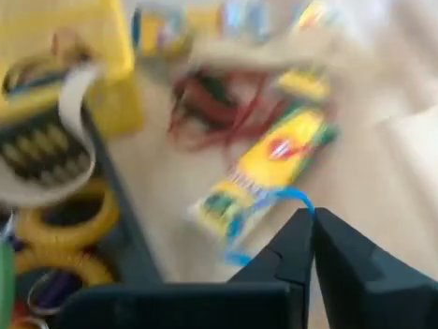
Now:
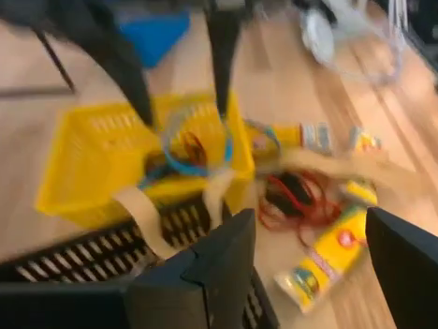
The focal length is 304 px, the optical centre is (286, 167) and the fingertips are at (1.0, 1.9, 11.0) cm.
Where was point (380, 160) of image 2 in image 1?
[327, 37]
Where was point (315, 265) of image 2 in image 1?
[237, 187]
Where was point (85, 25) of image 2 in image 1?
out of view
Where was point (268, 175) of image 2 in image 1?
[179, 78]
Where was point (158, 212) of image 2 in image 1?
out of view
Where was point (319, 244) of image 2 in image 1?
[244, 160]
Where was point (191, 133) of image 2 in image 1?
[71, 32]
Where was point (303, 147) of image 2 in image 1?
[223, 34]
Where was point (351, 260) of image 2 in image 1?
[288, 174]
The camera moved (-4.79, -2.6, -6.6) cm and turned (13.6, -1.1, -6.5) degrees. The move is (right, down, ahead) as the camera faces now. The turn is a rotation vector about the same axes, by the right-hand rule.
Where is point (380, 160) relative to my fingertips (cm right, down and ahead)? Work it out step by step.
Same point in image 1: (327, 37)
Lens distortion: small
Without the rotation = (327, 37) rotated by (-13.6, 1.1, 6.5) degrees = (340, 121)
Disparity in x = 340 - 380 = -40 px
Pixels from centre = 340 - 286 = 54 px
Depth = (focal length * move right - pixels from centre * move ahead) / disparity = (304 * (-4.79) - 54 * (-6.6)) / (-40) = (-1456.16 - (-356.4)) / (-40) = -1099.76 / (-40) = 27.5 cm
Right of the camera = (x - centre x) * depth / focal length = (380 - 286) * 27.5 / 304 = 8.5 cm
Down from the camera = (y - centre y) * depth / focal length = (160 - 167) * 27.5 / 304 = -0.6 cm
From the fingertips = (right, down, depth) - fingertips = (8.5, -0.6, 27.5) - (1.0, 1.9, 11.0) = (7.5, -2.5, 16.5) cm
Between the fingers? no
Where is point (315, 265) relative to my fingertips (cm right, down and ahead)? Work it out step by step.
Same point in image 1: (237, 187)
Lens distortion: small
Without the rotation = (237, 187) rotated by (-13.6, 1.1, 6.5) degrees = (235, 256)
Disparity in x = 235 - 315 = -80 px
Pixels from centre = 235 - 286 = -51 px
Depth = (focal length * move right - pixels from centre * move ahead) / disparity = (304 * (-4.79) - (-51) * (-6.6)) / (-80) = (-1456.16 - 336.6) / (-80) = -1792.76 / (-80) = 22.4 cm
Right of the camera = (x - centre x) * depth / focal length = (315 - 286) * 22.4 / 304 = 2.1 cm
Down from the camera = (y - centre y) * depth / focal length = (265 - 167) * 22.4 / 304 = 7.2 cm
From the fingertips = (right, down, depth) - fingertips = (2.1, 7.2, 22.4) - (1.0, 1.9, 11.0) = (1.1, 5.3, 11.4) cm
Between the fingers? no
